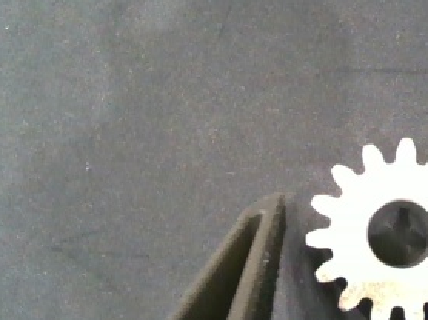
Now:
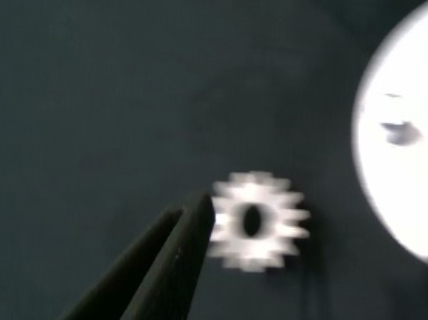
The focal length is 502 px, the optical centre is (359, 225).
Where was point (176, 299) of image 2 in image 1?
on the gripper
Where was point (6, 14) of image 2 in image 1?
out of view
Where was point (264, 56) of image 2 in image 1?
out of view
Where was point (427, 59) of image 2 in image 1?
out of view
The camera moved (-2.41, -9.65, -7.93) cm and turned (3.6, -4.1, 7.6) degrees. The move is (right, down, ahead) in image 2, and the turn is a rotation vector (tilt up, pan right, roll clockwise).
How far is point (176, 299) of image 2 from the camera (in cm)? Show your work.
Same point in image 1: it moves with the camera, so can't triangulate
Estimated depth ≈ 10.0 cm
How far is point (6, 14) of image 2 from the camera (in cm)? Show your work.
Same point in image 1: out of view, so can't triangulate
Estimated depth ≈ 25.6 cm
